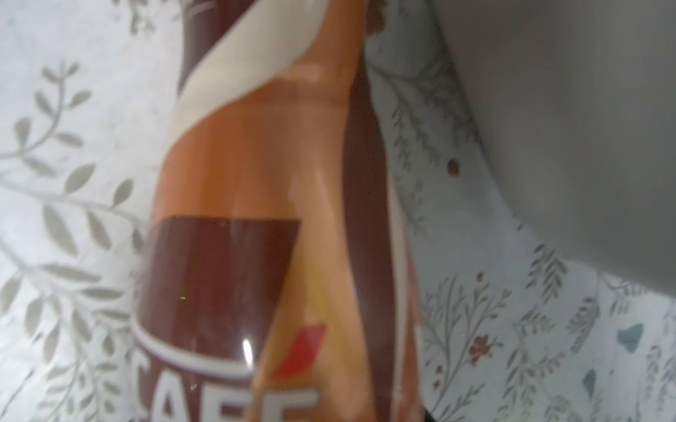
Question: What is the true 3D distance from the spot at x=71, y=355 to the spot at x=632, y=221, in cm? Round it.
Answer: 14 cm

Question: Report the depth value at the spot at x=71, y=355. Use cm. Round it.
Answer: 8 cm

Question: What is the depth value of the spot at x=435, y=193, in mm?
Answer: 128 mm

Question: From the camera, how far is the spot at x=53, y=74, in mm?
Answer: 64 mm

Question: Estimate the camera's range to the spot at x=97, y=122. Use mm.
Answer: 70 mm

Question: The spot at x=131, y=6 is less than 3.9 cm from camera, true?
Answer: no

